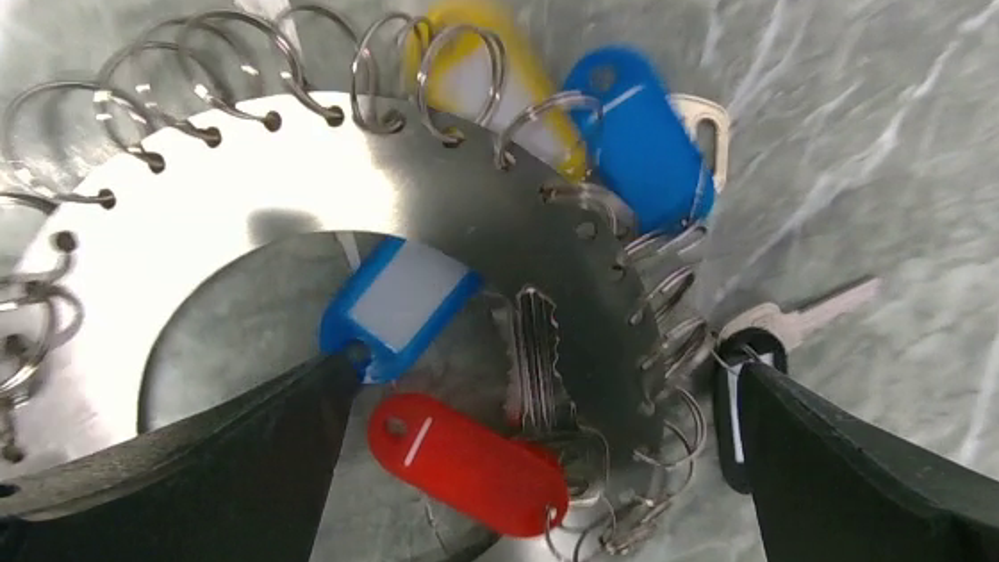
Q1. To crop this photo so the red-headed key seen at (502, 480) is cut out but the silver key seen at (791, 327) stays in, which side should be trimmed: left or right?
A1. left

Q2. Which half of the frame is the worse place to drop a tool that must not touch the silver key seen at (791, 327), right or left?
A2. right

